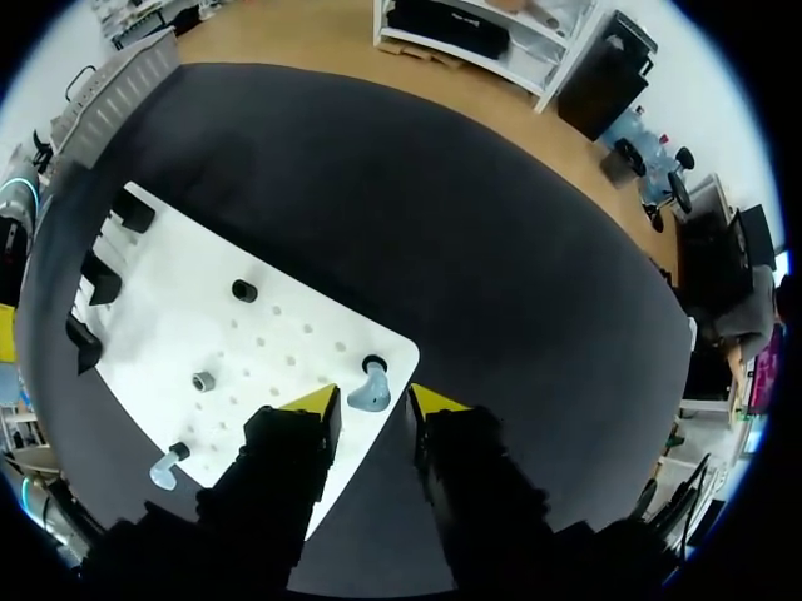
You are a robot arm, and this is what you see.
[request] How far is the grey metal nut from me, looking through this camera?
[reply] Looks like 11.7 cm.
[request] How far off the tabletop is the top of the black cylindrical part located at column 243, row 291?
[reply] Its top is 1.7 cm up.
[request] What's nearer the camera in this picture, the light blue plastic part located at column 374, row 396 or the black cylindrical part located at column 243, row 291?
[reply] That's the light blue plastic part.
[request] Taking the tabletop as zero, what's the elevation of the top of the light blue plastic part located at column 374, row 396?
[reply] It reaches 3.8 cm.
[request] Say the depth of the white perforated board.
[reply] The camera is 13.2 cm from the white perforated board.
